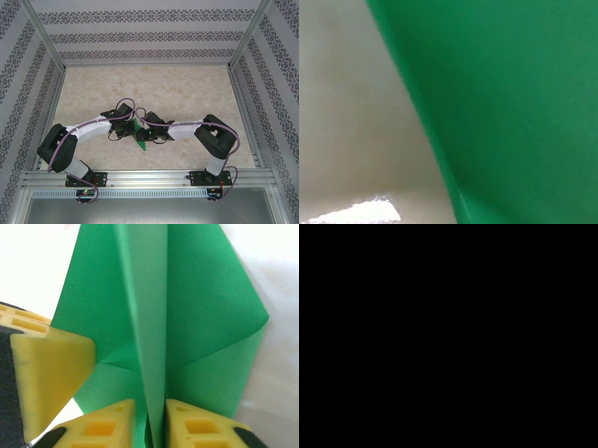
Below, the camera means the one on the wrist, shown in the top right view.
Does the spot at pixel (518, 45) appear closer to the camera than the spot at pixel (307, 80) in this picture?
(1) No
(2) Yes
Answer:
2
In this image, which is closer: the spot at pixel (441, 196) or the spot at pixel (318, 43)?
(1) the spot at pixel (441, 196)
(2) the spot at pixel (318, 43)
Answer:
2
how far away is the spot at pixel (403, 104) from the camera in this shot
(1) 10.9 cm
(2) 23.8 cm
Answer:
1
